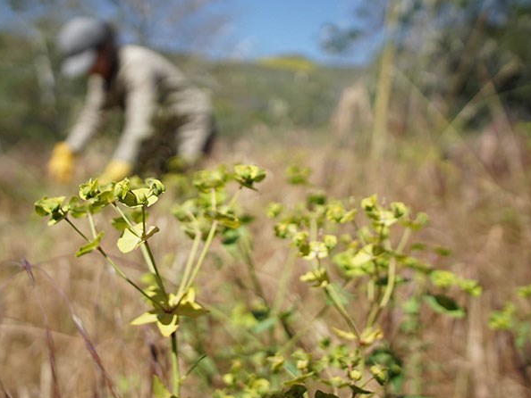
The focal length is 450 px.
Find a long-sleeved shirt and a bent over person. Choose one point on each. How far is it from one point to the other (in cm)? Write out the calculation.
Long-sleeved shirt: at (139, 101), depth ≈ 185.7 cm
Bent over person: at (131, 95), depth ≈ 191.6 cm
Gap in the image plane ≈ 5.6 cm
Depth gap = 191.6 - 185.7 = 5.9 cm
Straight-line distance = sqrt(gap in the image plane^2 + depth gap^2) = sqrt(5.6^2 + 5.9^2) = 8.1 cm
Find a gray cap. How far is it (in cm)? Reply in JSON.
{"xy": [80, 44], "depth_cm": 184.3}
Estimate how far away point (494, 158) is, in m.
1.259
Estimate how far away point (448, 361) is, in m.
0.793
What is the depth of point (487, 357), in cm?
79.4
